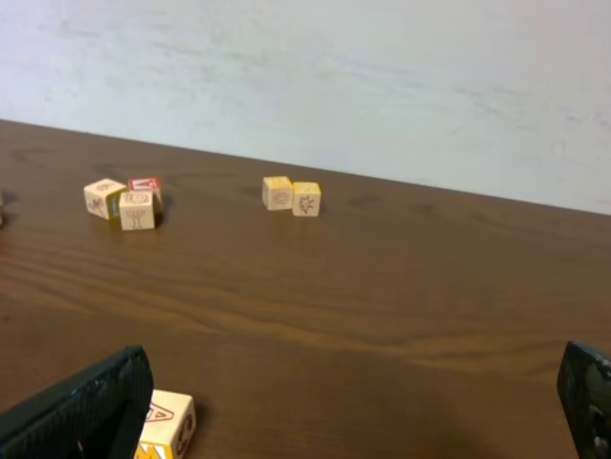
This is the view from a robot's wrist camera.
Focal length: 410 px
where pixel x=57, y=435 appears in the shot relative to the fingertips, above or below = below
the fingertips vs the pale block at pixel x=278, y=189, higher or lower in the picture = lower
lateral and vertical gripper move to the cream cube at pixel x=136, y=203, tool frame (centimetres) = 20.6 left, 7.3 down
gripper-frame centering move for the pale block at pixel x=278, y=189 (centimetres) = 8.0 left, 8.5 down
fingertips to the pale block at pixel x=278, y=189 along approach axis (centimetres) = 37.5
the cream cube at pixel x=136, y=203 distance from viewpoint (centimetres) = 40.0
